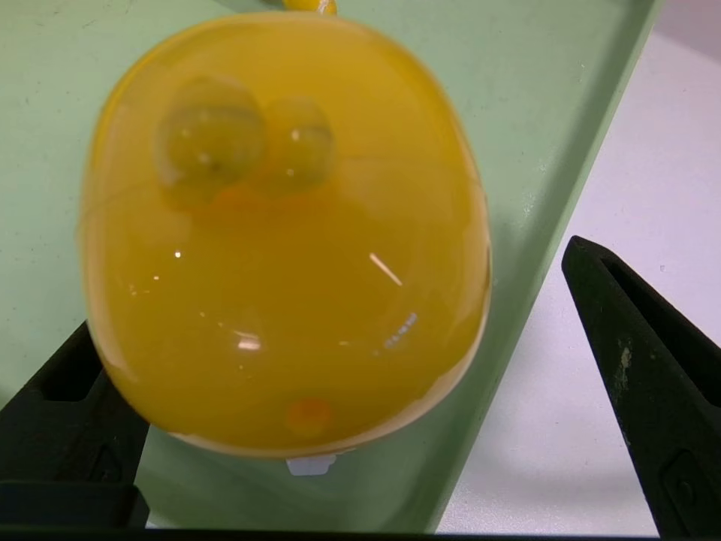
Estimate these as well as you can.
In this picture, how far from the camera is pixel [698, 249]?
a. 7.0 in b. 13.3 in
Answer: a.
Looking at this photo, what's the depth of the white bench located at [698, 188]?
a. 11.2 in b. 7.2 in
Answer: b.
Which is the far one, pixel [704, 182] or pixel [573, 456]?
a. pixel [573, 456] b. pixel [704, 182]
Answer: b.
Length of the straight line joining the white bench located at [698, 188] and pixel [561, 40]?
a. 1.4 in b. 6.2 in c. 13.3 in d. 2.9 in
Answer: d.
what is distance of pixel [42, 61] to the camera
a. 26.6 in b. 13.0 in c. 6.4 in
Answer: c.
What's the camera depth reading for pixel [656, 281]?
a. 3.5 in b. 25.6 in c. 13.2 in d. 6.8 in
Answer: d.
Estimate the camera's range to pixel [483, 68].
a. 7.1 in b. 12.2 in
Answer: a.
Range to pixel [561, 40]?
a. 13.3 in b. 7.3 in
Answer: b.
